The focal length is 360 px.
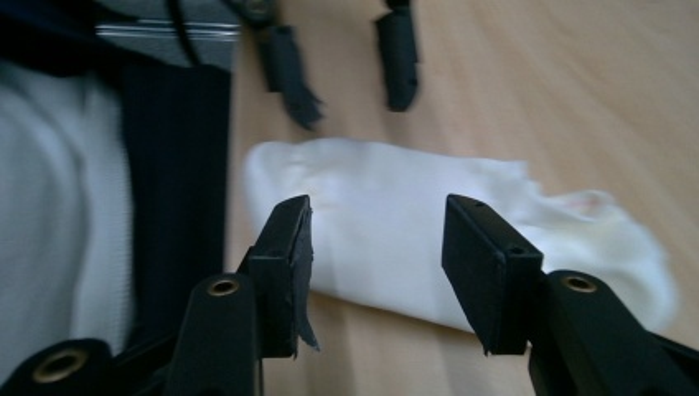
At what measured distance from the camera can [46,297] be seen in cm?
14.5

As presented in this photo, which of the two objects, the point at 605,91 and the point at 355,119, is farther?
the point at 605,91

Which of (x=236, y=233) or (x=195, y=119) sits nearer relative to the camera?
(x=236, y=233)

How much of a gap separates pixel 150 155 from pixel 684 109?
1.179 feet

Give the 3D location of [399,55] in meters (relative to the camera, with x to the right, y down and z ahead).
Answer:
(0.021, -0.059, 0.148)

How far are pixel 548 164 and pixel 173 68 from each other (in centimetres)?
24.5

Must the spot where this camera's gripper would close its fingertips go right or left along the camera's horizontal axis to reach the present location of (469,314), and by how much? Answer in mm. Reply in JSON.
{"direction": "right", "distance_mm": 20}

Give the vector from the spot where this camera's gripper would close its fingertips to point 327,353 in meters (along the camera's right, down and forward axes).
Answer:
(-0.017, 0.053, 0.023)

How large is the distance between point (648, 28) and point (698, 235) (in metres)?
0.21

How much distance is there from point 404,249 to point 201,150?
0.13 m

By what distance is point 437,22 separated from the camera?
265 millimetres

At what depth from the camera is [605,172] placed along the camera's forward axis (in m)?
0.21

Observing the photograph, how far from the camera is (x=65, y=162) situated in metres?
0.18

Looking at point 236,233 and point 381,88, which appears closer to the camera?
point 236,233

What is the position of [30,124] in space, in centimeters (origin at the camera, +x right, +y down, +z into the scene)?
(-16.3, -3.7, 18.2)

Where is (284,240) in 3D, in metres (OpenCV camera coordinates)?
(-0.014, 0.009, 0.077)

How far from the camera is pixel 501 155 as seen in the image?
0.668 ft

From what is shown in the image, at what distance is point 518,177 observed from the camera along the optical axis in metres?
0.17

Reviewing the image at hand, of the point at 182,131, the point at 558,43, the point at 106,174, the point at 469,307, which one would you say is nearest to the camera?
the point at 469,307

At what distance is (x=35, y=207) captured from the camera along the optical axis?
154mm

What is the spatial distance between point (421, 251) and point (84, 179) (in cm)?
17.2

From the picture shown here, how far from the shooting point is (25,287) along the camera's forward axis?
138 millimetres

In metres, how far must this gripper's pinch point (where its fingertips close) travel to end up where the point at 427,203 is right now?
0.06

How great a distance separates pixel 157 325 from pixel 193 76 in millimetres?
158

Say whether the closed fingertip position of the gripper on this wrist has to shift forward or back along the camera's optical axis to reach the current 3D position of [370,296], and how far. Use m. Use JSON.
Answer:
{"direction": "forward", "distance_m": 0.030}

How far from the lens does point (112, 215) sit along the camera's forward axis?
0.586 feet

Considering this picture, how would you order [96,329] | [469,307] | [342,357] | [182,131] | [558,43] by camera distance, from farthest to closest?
[558,43], [182,131], [96,329], [342,357], [469,307]
